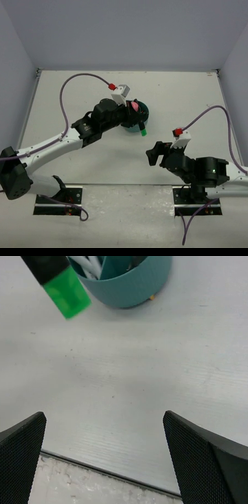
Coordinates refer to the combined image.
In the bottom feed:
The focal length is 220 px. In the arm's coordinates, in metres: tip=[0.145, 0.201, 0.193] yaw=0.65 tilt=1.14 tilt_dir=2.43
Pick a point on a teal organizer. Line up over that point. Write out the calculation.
Teal organizer: pixel (137, 285)
Going straight down, the gripper lands at: (158, 424)
Error right in the image ≈ -0.005 m
Error up in the image ≈ 0.188 m
Image right, in the arm's axes = (cos(yaw), sin(yaw)) = (cos(0.65), sin(0.65)) = (0.796, 0.605)
Image up, in the arm's axes = (-sin(yaw), cos(yaw)) = (-0.605, 0.796)
Move = error right * image right + error up * image up = -0.005 * (0.796, 0.605) + 0.188 * (-0.605, 0.796) = (-0.118, 0.147) m
New position = tip + move = (0.145, 0.201) + (-0.118, 0.147) = (0.027, 0.348) m
Length of the move = sqrt((-0.118)^2 + 0.147^2) = 0.189 m
Lined up to begin with (within 0.02 m)? 0.189 >= 0.02, so no
